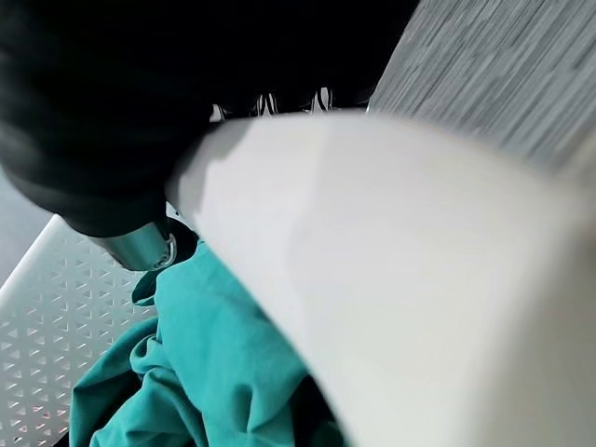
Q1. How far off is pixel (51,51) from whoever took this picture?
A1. About 5.6 centimeters.

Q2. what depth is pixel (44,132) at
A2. About 6.9 centimeters.

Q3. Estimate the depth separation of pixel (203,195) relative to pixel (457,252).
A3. About 2.1 centimeters.

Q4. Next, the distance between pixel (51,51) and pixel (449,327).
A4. About 9.7 centimeters.

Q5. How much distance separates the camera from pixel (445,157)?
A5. About 5.9 centimeters.

